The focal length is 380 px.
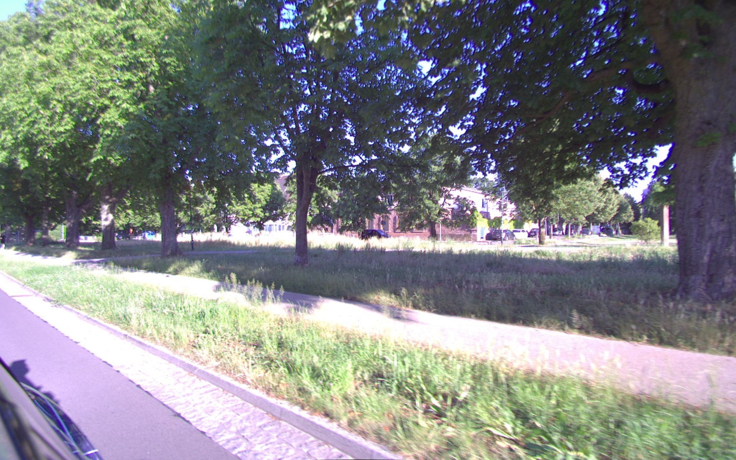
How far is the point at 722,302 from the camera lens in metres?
5.43

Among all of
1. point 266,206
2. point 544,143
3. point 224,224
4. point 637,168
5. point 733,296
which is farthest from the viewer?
point 224,224

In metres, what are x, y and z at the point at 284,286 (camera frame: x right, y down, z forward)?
(-1.94, 1.39, 9.48)

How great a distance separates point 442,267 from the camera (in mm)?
12219

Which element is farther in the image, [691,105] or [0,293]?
[0,293]

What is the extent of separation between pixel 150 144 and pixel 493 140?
14262 mm

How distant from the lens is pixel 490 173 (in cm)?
994

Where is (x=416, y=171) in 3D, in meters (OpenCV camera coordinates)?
(1.77, -1.82, 12.53)

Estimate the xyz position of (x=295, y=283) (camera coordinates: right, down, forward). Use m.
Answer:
(-1.67, 1.31, 9.53)

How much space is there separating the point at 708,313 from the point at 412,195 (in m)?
9.30

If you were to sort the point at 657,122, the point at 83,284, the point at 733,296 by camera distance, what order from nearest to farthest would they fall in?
1. the point at 733,296
2. the point at 657,122
3. the point at 83,284

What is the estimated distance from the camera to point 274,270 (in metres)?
11.7

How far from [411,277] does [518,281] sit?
240 cm

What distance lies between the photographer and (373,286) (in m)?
8.01

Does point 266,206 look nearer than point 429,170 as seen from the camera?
No

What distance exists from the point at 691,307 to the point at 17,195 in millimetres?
50941

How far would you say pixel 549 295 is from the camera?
663 cm

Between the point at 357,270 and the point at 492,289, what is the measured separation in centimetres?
436

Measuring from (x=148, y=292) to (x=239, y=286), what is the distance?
2186mm

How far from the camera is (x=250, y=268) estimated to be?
12.8 meters

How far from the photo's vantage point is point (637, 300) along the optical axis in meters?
6.01

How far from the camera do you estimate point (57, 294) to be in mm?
9382

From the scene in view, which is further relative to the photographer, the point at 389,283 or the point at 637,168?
the point at 637,168
